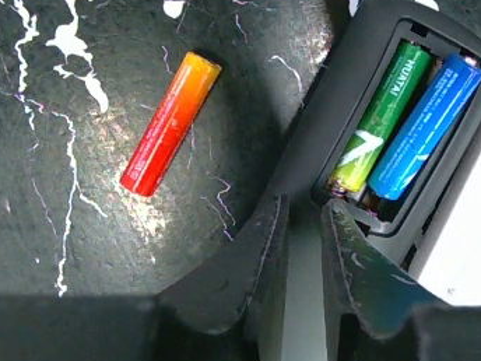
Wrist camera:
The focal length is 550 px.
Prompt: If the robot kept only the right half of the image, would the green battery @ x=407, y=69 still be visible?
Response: Yes

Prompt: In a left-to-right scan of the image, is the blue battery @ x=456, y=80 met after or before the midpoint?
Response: After

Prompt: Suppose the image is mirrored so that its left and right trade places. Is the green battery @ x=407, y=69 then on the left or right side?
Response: Left

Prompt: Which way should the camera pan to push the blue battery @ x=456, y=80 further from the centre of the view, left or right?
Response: Left

